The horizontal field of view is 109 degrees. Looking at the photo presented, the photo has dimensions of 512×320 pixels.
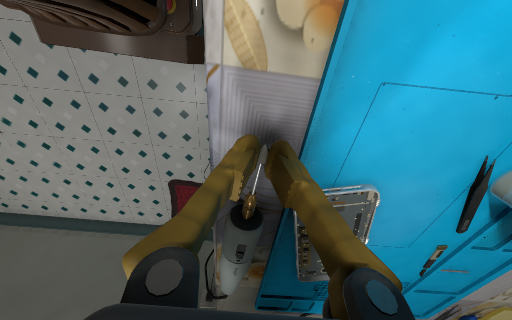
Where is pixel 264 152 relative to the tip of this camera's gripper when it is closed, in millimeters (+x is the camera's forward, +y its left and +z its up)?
(-9, -1, 1)

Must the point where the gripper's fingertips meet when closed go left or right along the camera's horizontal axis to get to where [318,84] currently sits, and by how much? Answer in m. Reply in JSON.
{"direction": "right", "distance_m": 0.037}

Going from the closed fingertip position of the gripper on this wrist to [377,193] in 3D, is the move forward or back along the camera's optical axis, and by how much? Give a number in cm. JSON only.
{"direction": "forward", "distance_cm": 2.6}

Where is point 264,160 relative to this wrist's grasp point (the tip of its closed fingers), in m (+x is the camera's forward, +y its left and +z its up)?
(-0.006, -0.001, -0.005)

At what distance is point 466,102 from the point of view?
12.7 centimetres

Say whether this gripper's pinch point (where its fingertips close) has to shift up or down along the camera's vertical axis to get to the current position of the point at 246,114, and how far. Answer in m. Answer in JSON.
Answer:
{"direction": "up", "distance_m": 0.029}

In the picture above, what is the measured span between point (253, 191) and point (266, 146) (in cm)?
4.3

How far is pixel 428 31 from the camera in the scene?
0.105m

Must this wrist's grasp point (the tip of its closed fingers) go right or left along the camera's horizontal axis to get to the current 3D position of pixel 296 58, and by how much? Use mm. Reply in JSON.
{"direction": "right", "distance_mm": 20}

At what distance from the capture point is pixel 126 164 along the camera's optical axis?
1028mm

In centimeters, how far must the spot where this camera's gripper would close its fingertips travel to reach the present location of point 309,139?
3.6

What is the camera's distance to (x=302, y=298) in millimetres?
288

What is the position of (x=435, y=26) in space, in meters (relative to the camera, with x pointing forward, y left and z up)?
(0.104, -0.100, 0.075)

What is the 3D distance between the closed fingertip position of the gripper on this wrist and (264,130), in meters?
0.019

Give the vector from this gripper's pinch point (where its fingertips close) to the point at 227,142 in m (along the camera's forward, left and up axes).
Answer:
(0.011, 0.027, 0.010)

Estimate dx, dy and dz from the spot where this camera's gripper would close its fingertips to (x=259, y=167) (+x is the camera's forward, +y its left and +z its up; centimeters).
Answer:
(0.1, 0.2, -1.0)

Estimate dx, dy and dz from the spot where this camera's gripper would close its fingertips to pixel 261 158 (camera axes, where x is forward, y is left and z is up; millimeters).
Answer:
(-7, 1, -3)

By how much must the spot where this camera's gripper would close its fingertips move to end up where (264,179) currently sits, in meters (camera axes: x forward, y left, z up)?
(0.031, -0.003, -0.022)
